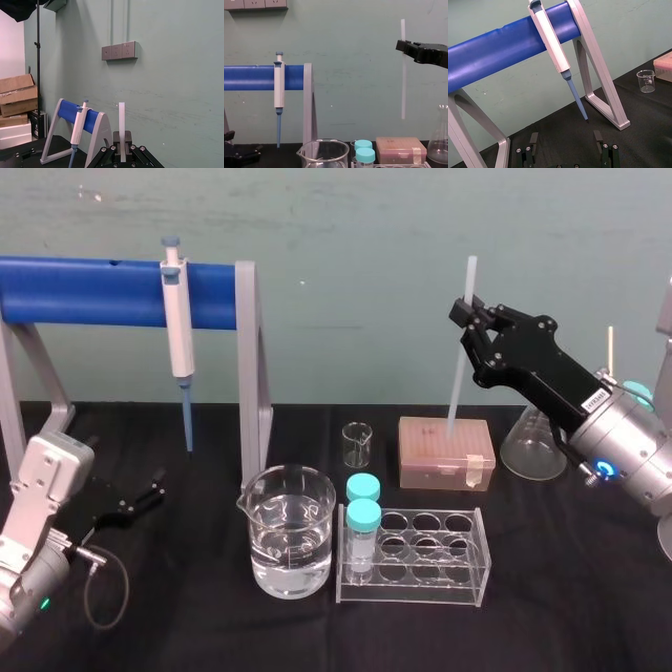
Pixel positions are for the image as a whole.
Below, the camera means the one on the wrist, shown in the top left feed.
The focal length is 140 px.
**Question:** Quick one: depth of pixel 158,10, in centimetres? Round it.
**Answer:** Around 67 centimetres.

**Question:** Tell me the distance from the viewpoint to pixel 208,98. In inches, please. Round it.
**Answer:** About 21 inches.

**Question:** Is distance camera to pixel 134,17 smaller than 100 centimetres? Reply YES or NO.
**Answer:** YES.

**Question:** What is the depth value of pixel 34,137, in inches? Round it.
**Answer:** I'd say 64 inches.

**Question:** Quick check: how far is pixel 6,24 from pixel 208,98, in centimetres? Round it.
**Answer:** Best guess: 270 centimetres.

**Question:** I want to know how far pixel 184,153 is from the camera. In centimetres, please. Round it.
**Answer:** It's roughly 61 centimetres from the lens.

